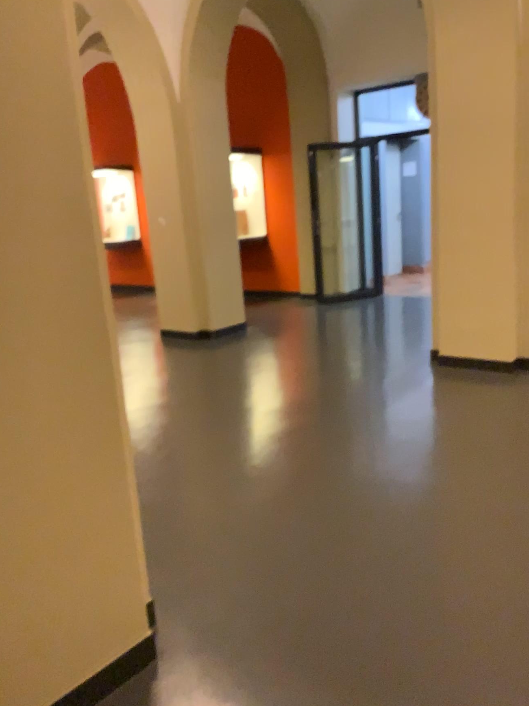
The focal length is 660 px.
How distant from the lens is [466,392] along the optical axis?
15.2 feet

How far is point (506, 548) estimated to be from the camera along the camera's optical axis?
256 cm

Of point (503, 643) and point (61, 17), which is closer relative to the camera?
point (61, 17)

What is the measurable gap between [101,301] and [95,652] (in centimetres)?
101

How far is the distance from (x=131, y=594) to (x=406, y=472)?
1.77 m

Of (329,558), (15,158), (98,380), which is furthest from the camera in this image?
(329,558)

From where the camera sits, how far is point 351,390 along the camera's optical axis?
4.83 m

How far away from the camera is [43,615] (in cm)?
176

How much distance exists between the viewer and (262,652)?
208 centimetres

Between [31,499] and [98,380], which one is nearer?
[31,499]

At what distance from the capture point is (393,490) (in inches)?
124

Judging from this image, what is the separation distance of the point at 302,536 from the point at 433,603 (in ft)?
2.25

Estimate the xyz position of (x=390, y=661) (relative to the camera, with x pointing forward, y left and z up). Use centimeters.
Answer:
(199, -38, -94)

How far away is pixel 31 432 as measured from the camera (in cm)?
168

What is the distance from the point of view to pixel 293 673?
197 centimetres

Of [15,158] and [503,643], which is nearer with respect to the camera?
[15,158]

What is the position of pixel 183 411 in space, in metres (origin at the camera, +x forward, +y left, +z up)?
(4.58, 0.56, -0.41)

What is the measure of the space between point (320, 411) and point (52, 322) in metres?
2.89

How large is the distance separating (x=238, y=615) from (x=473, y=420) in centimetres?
231

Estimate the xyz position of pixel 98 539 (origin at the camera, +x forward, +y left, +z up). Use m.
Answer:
(1.88, 0.47, -0.53)

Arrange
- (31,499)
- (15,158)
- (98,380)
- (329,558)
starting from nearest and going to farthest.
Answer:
(15,158), (31,499), (98,380), (329,558)

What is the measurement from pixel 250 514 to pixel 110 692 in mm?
1174

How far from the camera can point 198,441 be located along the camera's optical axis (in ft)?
13.1
